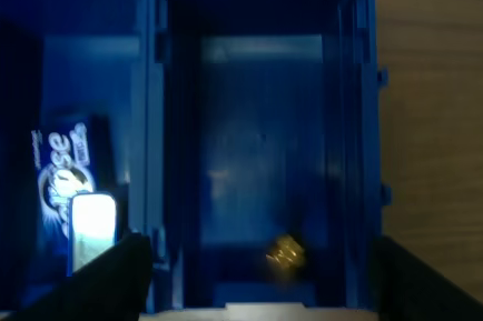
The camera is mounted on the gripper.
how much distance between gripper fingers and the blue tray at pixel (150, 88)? Distance from the claw tips to the blue tray at pixel (150, 88) is estimated at 90 mm.
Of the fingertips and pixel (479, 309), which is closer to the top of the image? The fingertips are nearer the top of the image than pixel (479, 309).
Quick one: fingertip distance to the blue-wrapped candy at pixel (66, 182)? Measured from the fingertips, the blue-wrapped candy at pixel (66, 182) is 154 mm away.
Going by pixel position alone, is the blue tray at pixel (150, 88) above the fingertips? Yes.
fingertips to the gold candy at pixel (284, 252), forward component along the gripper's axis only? Along the gripper's pointing direction, the gold candy at pixel (284, 252) lies ahead of the fingertips by 81 mm.
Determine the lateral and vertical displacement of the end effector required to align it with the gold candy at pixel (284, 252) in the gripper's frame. The alignment correction needed for the gold candy at pixel (284, 252) in the end effector's frame is 10 mm right and 95 mm down.
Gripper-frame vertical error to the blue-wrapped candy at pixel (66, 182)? For the arm to point straight at the blue-wrapped candy at pixel (66, 182), its up/down shift in the tool frame is 52 mm down.
